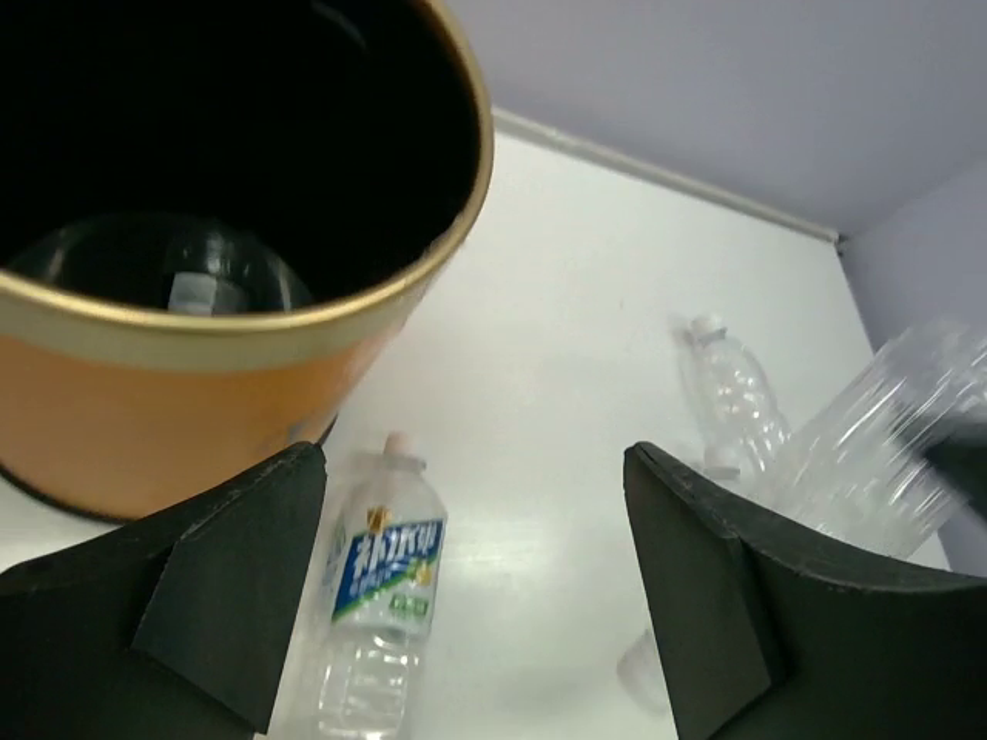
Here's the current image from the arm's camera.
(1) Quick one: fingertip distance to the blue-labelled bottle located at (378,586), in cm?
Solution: 23.5
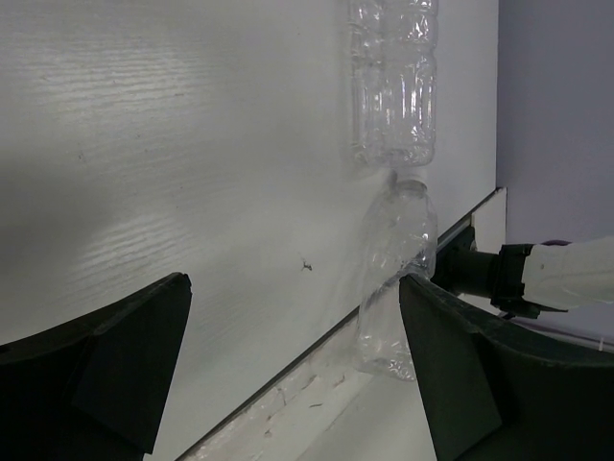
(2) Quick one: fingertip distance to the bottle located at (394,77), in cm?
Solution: 23.3
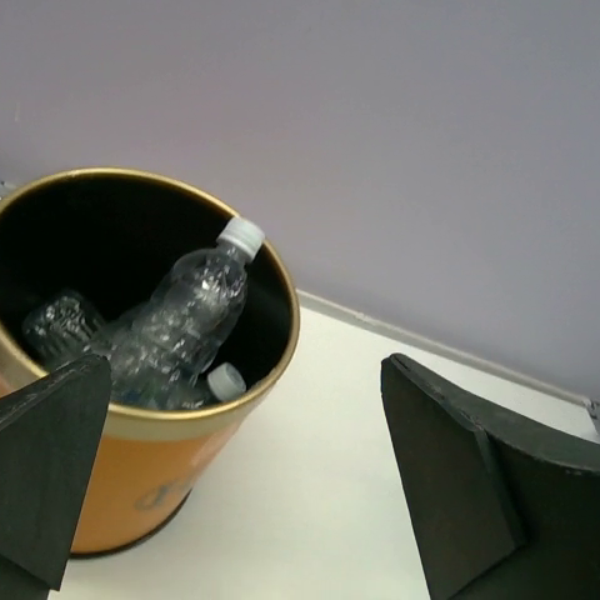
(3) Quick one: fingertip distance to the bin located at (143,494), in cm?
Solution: 24.4
